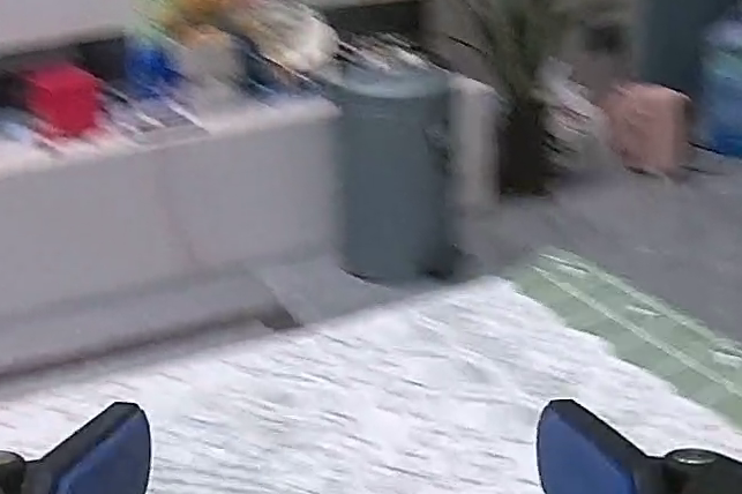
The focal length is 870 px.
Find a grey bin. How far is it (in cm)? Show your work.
Pixel: (392, 111)
Edge pixels: (340, 173), (450, 171)
Span in pixels = sqrt((450 - 340)^2 + (173 - 171)^2) = 110 px
Physical span ≈ 21.7 cm
Distance = focal length * physical span / span in pixels = 870 * 21.7 / 110 = 171.6 cm
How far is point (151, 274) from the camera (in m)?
1.71
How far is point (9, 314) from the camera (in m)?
1.60
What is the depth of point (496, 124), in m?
2.09
